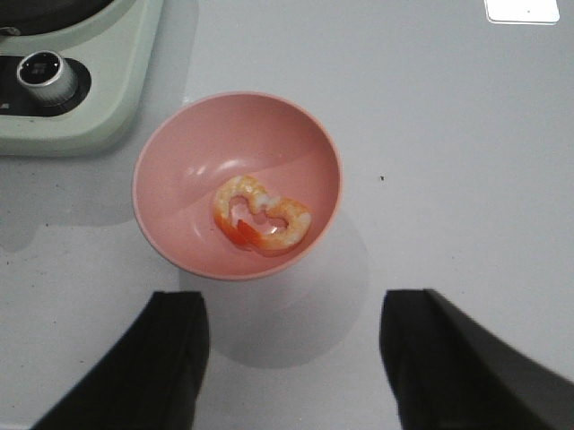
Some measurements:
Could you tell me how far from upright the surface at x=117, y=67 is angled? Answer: ~89°
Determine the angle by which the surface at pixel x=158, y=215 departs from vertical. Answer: ~22°
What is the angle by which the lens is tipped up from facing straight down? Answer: ~23°
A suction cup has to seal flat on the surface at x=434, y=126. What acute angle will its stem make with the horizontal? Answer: ~90°
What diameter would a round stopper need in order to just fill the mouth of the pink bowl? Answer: ~126 mm
